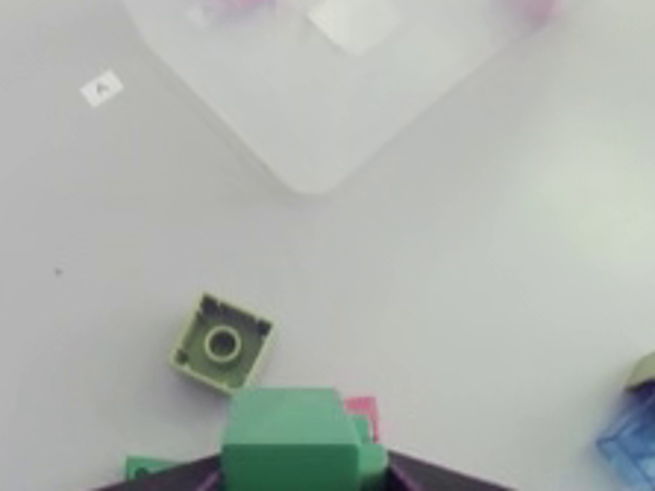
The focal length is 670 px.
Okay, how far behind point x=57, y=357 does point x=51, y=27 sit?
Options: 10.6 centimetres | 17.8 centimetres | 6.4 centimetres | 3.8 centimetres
6.4 centimetres
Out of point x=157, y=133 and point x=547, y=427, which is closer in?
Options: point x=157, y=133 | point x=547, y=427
point x=547, y=427
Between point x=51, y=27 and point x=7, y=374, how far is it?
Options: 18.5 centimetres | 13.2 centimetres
18.5 centimetres
